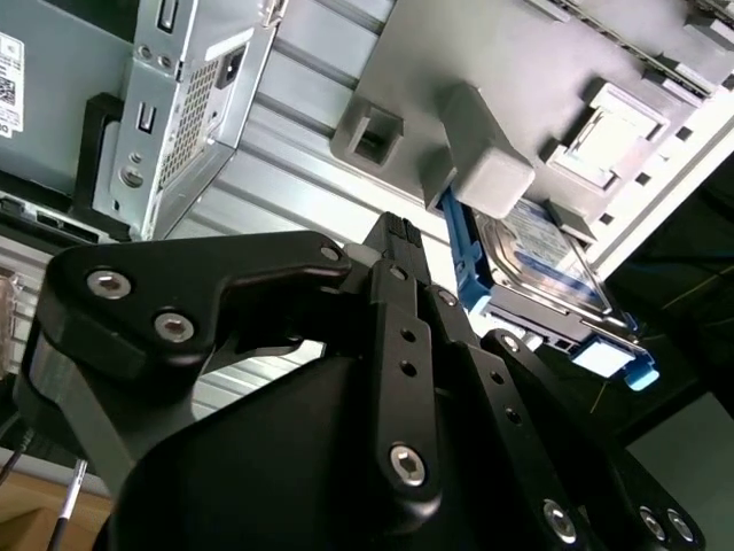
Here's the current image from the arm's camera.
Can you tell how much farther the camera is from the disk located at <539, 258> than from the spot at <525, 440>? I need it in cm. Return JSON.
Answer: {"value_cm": 18.7}
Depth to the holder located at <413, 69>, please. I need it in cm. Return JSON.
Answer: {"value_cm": 30.8}
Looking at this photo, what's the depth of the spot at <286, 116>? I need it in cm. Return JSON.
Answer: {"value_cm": 33.5}
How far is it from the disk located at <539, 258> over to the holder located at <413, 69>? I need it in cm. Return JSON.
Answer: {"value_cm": 15.3}
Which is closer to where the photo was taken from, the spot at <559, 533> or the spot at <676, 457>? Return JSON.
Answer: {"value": "spot at <559, 533>"}
